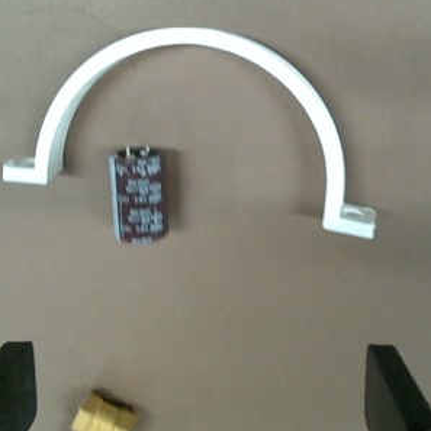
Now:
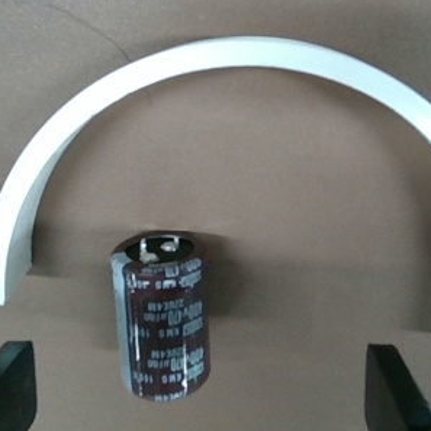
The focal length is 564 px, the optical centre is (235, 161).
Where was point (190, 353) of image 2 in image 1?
[154, 213]
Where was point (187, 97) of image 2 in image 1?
[156, 64]
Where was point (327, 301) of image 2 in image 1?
[242, 193]
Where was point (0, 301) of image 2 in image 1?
[44, 182]
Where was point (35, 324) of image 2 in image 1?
[63, 206]
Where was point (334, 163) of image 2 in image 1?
[243, 105]
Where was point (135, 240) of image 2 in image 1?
[124, 149]
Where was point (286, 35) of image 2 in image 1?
[213, 28]
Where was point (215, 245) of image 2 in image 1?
[172, 154]
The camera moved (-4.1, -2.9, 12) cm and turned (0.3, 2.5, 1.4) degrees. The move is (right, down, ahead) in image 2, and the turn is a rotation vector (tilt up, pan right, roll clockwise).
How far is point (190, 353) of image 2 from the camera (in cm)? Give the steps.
Same point in image 1: (154, 213)
Lens distortion: small
Without the rotation = (154, 213) rotated by (-0.3, -2.5, -1.4) degrees = (130, 219)
Disparity in y = 219 - 353 = -134 px
Pixels from centre = 219 - 161 = 58 px
Depth = (focal length * move down - pixels from centre * move ahead) / disparity = (564 * (-2.9) - 58 * 12) / (-134) = (-1635.6 - 696) / (-134) = -2331.6 / (-134) = 17.4 cm
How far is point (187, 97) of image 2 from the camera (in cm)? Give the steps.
Same point in image 1: (156, 64)
Lens distortion: small
Without the rotation = (156, 64) rotated by (-0.3, -2.5, -1.4) degrees = (128, 69)
Disparity in x = 128 - 187 = -59 px
Pixels from centre = 128 - 235 = -107 px
Depth = (focal length * move right - pixels from centre * move ahead) / disparity = (564 * (-4.1) - (-107) * 12) / (-59) = (-2312.4 - (-1284)) / (-59) = -1028.4 / (-59) = 17.4 cm
